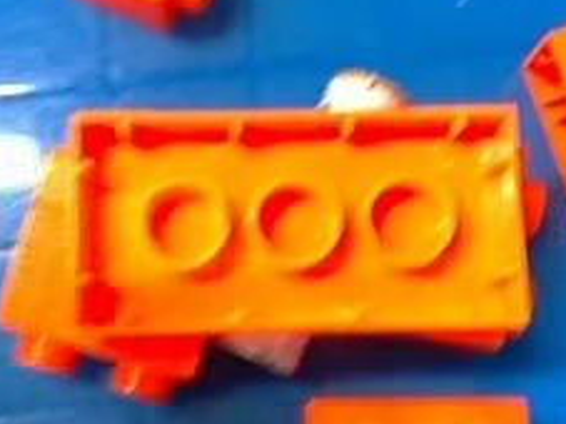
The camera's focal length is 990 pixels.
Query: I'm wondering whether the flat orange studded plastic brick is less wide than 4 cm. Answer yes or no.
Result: yes
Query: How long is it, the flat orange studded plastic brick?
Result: It's about 5.9 cm long.
